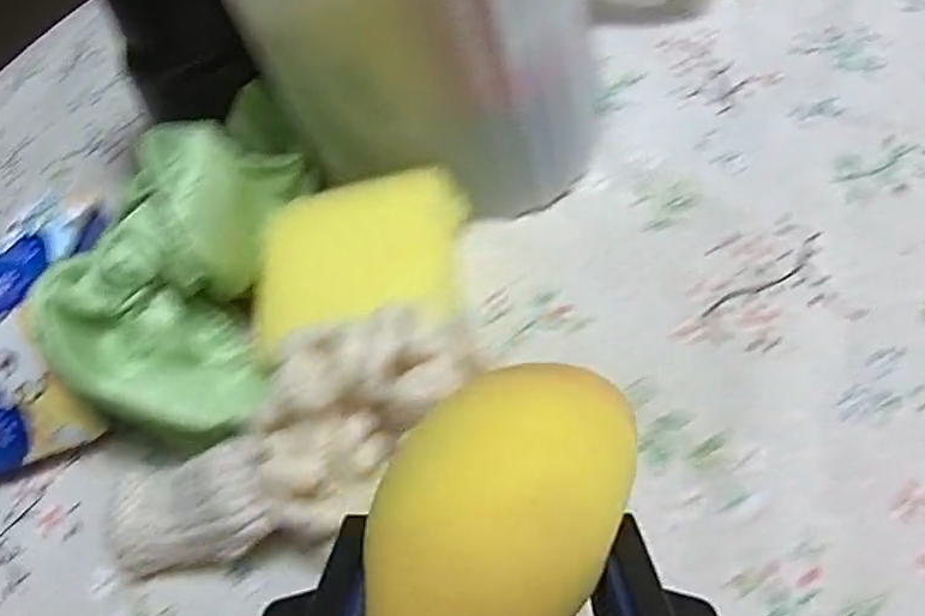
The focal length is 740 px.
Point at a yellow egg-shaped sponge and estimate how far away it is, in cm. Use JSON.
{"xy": [499, 501], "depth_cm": 10.1}
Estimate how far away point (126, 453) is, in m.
0.21
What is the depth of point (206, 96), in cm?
24.7
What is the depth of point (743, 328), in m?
0.20
